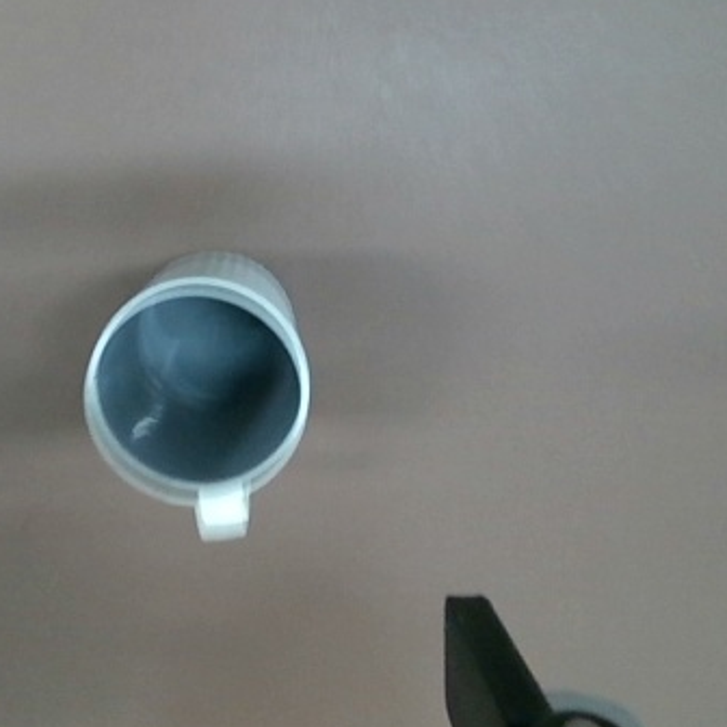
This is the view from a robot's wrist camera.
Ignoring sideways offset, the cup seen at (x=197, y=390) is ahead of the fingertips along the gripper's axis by 9 in.
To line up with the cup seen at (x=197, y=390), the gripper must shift left.
